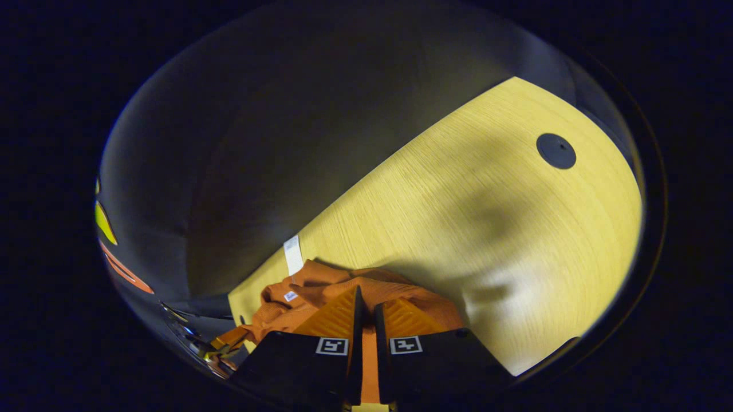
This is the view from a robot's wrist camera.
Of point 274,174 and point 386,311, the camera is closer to point 386,311.
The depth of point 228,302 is 48cm.
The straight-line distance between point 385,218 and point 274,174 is 14cm.
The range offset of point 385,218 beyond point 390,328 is 14cm.
